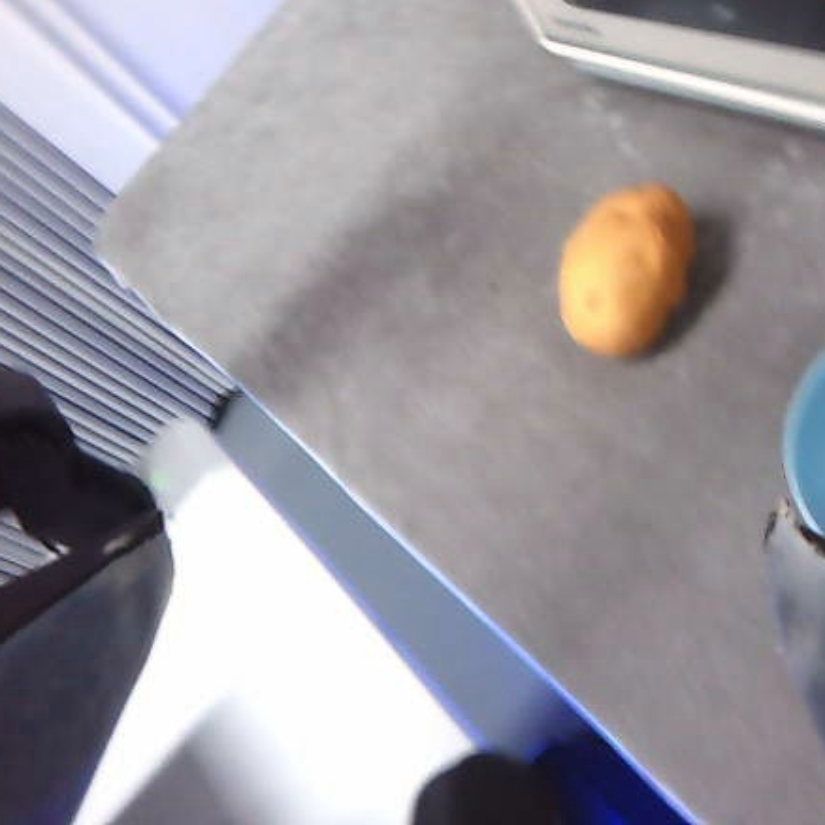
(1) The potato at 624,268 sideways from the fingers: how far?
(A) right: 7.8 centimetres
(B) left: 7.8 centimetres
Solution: A
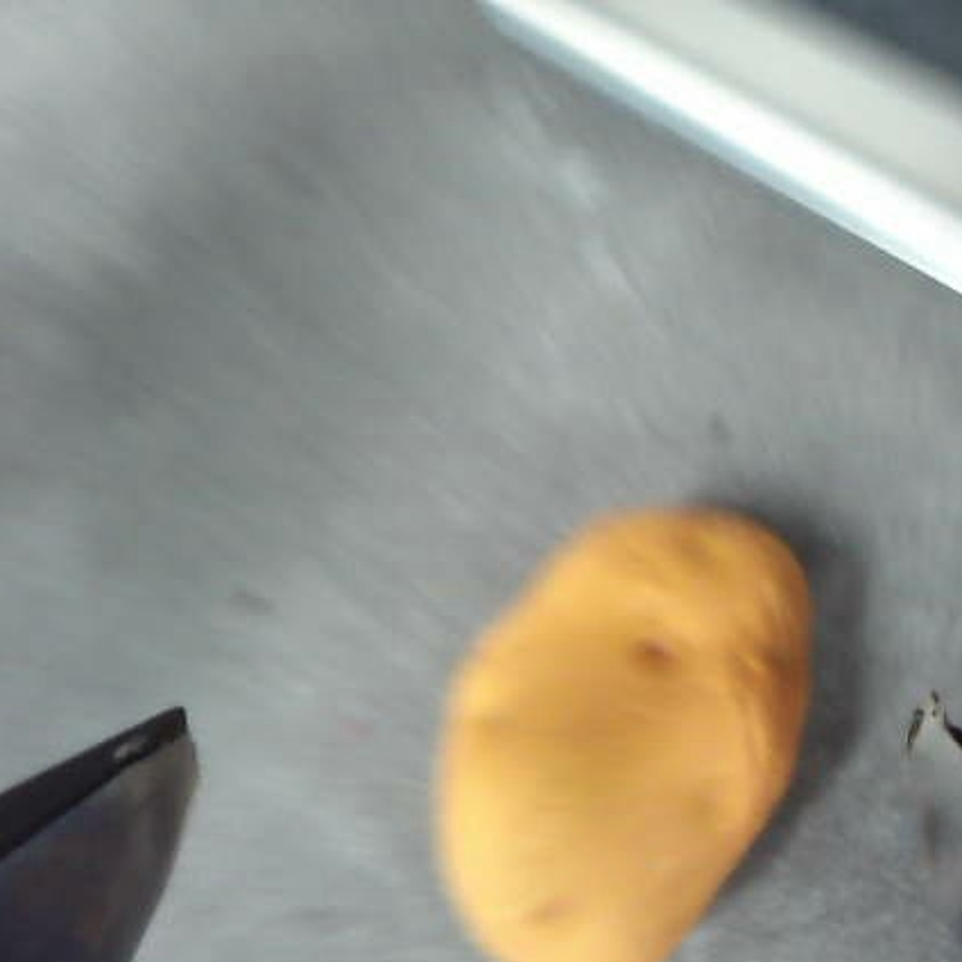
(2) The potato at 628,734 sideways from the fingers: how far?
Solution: Right: 1.3 centimetres
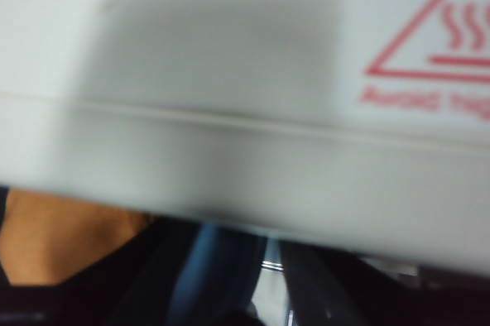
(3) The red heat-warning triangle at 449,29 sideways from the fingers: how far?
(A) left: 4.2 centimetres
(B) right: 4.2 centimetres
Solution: B
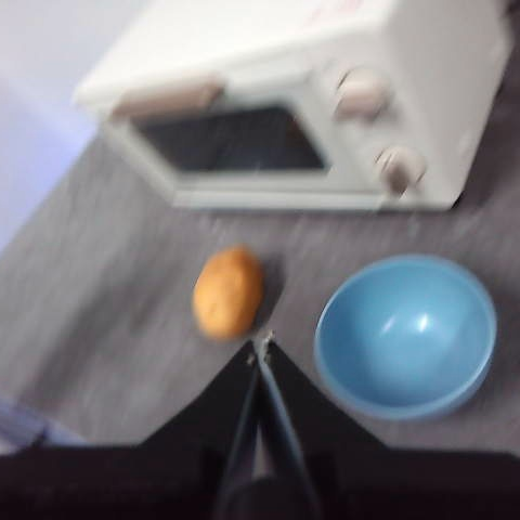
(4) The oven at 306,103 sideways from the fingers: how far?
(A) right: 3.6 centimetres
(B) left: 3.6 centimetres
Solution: A
